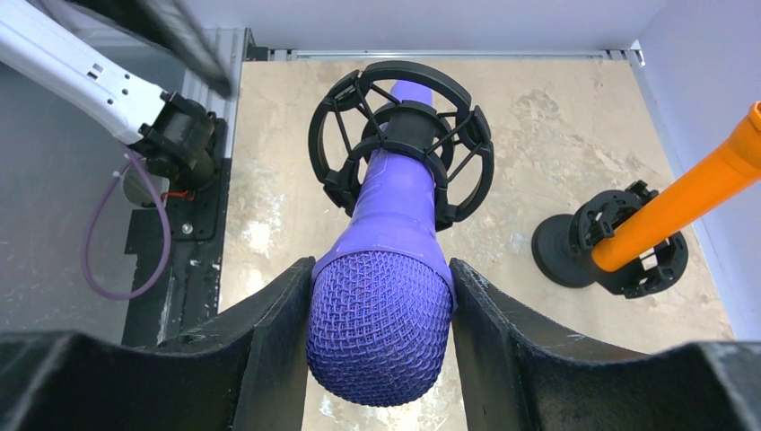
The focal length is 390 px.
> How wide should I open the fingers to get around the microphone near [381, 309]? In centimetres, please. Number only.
4.4
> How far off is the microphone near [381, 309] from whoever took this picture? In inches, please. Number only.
4.2
